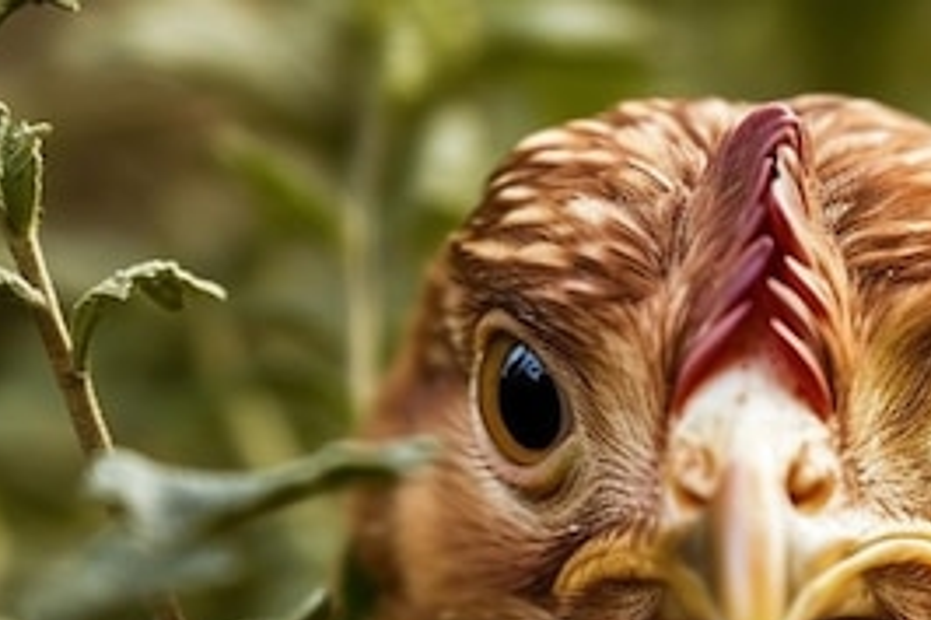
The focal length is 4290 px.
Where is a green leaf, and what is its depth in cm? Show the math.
Location: (236, 488)
Edge pixels: (92, 495), (428, 460)
Span in pixels = sqrt((428 - 92)^2 + (495 - 460)^2) = 338 px
Physical span: about 1.9 cm
Depth = focal length * physical span / span in pixels = 4290 * 1.9 / 338 = 24.1 cm
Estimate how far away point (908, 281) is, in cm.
30.9
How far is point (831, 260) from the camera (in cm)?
30.4
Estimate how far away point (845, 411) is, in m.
0.301
